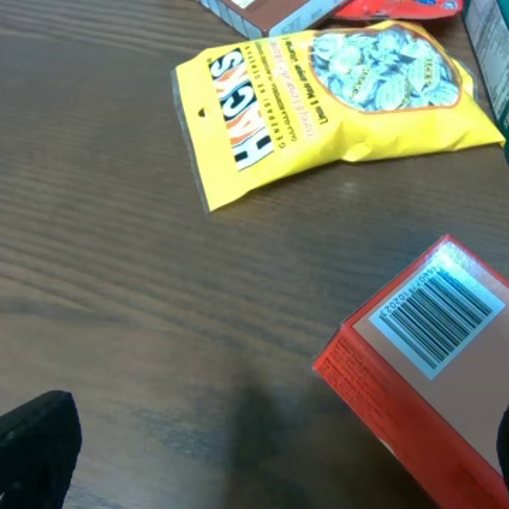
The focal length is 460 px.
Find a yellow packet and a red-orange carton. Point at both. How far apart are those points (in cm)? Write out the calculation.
Yellow packet: at (304, 99), depth: about 23.8 cm
Red-orange carton: at (448, 345), depth: about 15.4 cm
Difference in the image plane: about 12.0 cm
Depth difference = 23.8 - 15.4 = 8.4 cm
Total distance = sqrt(difference in the image plane^2 + depth difference^2) = sqrt(12.0^2 + 8.4^2) = 14.6 cm
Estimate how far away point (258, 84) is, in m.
0.250
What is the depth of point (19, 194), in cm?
24.4
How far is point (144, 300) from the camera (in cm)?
21.0
